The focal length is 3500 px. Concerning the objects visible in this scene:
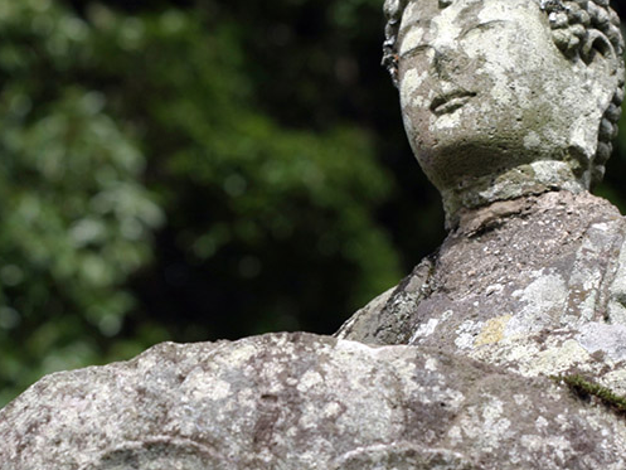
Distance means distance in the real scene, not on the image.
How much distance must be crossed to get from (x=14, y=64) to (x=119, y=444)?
9.80 m

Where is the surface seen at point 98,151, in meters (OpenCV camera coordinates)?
(-0.90, -0.35, 14.78)

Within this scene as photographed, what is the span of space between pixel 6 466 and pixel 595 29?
2.64 m

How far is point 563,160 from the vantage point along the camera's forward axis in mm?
6990

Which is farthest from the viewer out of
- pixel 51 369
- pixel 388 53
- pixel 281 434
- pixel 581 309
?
pixel 51 369

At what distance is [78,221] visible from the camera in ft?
47.5

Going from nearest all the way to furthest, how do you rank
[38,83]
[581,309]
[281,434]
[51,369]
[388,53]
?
[281,434] → [581,309] → [388,53] → [51,369] → [38,83]

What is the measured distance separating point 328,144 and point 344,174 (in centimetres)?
37

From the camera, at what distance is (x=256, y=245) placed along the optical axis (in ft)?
55.4

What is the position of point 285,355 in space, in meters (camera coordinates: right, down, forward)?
(-0.04, 0.17, 5.04)

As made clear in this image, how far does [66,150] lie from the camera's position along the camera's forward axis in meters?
14.7

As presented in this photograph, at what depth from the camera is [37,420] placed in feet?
16.6

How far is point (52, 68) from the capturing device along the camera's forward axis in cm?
1567

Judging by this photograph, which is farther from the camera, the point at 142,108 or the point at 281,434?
the point at 142,108

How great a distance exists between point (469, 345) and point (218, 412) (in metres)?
1.37

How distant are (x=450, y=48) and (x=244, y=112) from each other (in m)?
10.1

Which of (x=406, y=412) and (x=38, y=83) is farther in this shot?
(x=38, y=83)

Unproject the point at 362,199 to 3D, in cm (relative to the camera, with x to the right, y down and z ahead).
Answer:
(24, -17, 1685)

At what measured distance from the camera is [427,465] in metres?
4.83

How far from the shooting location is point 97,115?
50.6 feet

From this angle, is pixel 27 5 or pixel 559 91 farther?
pixel 27 5

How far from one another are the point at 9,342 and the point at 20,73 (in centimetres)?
168

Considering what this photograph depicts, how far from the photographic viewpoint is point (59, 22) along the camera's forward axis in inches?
588
